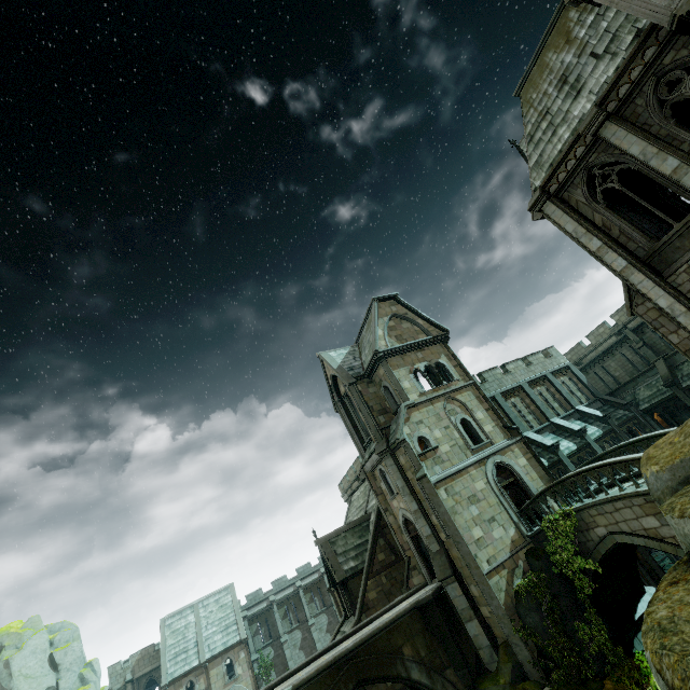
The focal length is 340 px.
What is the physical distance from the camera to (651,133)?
41.7ft

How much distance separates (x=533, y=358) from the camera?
3052cm

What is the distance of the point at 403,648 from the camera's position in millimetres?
16156

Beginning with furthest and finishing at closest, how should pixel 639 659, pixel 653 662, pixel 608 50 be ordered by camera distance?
pixel 639 659 → pixel 608 50 → pixel 653 662

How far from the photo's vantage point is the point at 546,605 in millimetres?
15422

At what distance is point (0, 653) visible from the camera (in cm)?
3509

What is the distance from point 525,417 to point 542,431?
1488 mm

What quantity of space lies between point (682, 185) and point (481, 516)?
16.5 metres

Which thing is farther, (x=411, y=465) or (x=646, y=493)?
(x=411, y=465)

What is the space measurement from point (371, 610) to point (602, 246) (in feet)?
83.0

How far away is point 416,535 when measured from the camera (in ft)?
69.4

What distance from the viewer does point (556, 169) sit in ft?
50.7

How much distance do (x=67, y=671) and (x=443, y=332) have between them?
51.6 meters

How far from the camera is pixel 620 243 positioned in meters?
14.3

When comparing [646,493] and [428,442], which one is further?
[428,442]

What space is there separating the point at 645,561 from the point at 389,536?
1545 cm

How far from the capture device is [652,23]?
11.7 meters

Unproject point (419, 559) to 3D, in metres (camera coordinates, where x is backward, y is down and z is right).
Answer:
(-21.23, 13.17, 4.61)

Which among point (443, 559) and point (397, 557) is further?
point (397, 557)

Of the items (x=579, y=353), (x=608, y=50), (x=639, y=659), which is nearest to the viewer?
(x=608, y=50)

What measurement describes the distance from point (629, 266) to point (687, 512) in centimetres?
1166

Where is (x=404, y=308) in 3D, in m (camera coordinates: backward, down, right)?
(-26.84, -2.81, 4.66)

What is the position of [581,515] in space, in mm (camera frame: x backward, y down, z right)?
(-15219, 7538, 10439)
